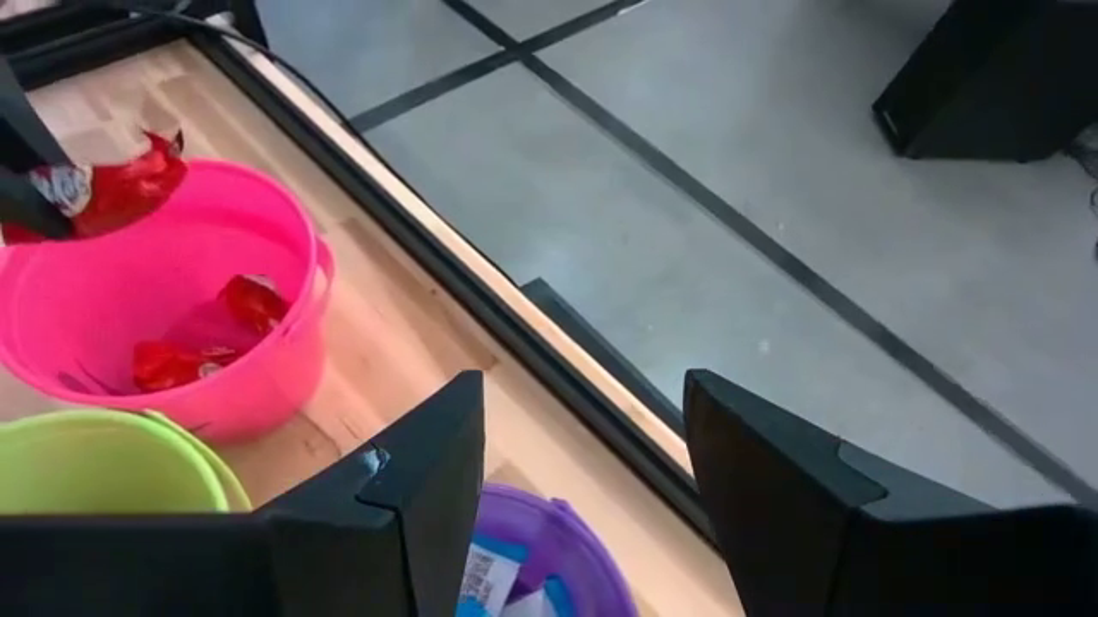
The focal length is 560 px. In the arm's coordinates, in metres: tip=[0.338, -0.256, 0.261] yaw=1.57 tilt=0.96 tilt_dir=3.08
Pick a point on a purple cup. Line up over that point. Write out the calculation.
Purple cup: pixel (520, 520)
Spot straight below the gripper: (524, 576)
Error right in the picture ≈ -0.005 m
Error up in the picture ≈ 0.017 m
Picture right, in the arm's axes = (cos(yaw), sin(yaw)) = (cos(1.57), sin(1.57)) = (0.001, 1.000)
Picture up, in the arm's axes = (-sin(yaw), cos(yaw)) = (-1.000, 0.001)
Move = error right × picture right + error up × picture up = -0.005 × (0.001, 1.000) + 0.017 × (-1.000, 0.001) = (-0.017, -0.005) m
Goal = tip + move = (0.338, -0.256) + (-0.017, -0.005) = (0.321, -0.261) m
Length of the move = √((-0.017)² + (-0.005)²) = 0.018 m
Lined up to begin with (within 0.02 m)? 0.018 < 0.02, so yes
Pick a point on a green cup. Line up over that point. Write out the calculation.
Green cup: pixel (93, 461)
Spot straight below the gripper: (524, 576)
Error right in the picture ≈ -0.207 m
Error up in the picture ≈ 0.038 m
Picture right, in the arm's axes = (cos(yaw), sin(yaw)) = (cos(1.57), sin(1.57)) = (0.001, 1.000)
Picture up, in the arm's axes = (-sin(yaw), cos(yaw)) = (-1.000, 0.001)
Move = error right × picture right + error up × picture up = -0.207 × (0.001, 1.000) + 0.038 × (-1.000, 0.001) = (-0.038, -0.207) m
Goal = tip + move = (0.338, -0.256) + (-0.038, -0.207) = (0.300, -0.463) m
Length of the move = √((-0.038)² + (-0.207)²) = 0.210 m
Lined up to begin with (within 0.02 m)? 0.210 ≥ 0.02, so no
